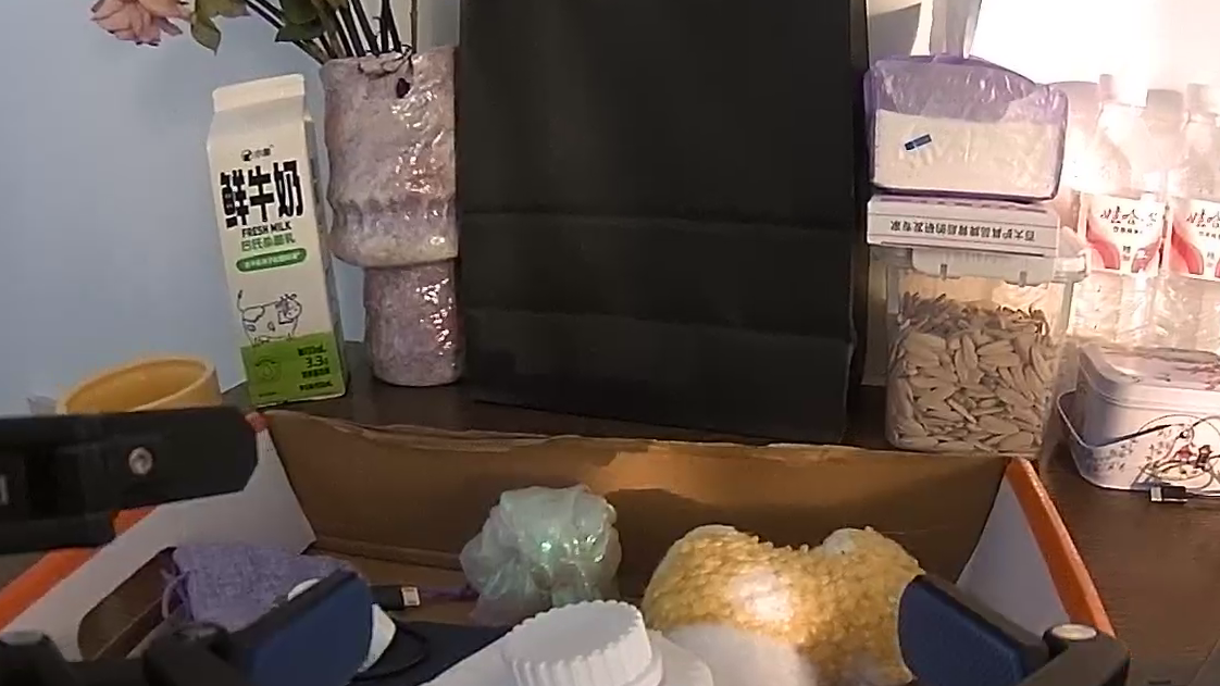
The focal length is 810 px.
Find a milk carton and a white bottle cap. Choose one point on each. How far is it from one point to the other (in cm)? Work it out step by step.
Milk carton: at (258, 142), depth ~ 49.1 cm
White bottle cap: at (584, 662), depth ~ 18.5 cm
Gap in the image plane ~ 33.9 cm
Depth gap = 49.1 - 18.5 = 30.6 cm
Total distance = sqrt(gap in the image plane**2 + depth gap**2) = sqrt(33.9**2 + 30.6**2) = 45.7 cm
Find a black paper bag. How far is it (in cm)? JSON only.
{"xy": [663, 59], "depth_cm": 44.1}
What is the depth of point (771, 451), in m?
0.302
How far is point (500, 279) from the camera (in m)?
0.524
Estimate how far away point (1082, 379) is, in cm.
42.2
